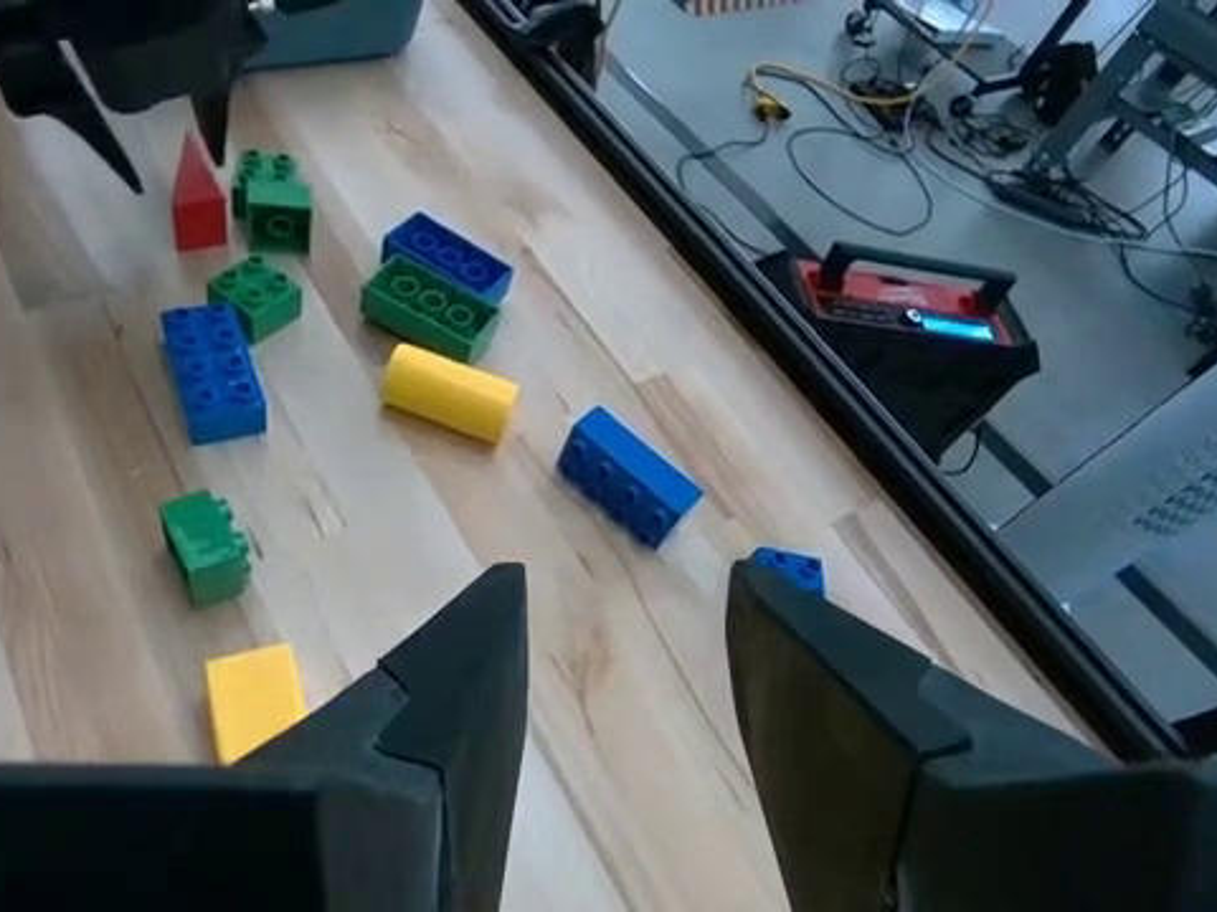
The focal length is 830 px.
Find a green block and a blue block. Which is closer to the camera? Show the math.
Green block: at (422, 307), depth ~ 41.5 cm
Blue block: at (614, 467), depth ~ 37.3 cm
Comparison: 37.3 < 41.5
Closer: blue block
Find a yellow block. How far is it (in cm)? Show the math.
Position in the image: (434, 388)
Edge pixels: (385, 370), (507, 414)
Apparent size = sqrt((507 - 385)**2 + (414 - 370)**2) = 130 px
Real size ~ 5.9 cm
Distance from the camera = focal length * real size / apparent size = 830 * 5.9 / 130 = 37.7 cm
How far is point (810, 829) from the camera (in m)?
0.079
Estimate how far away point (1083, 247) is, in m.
2.682
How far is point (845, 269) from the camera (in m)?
1.333
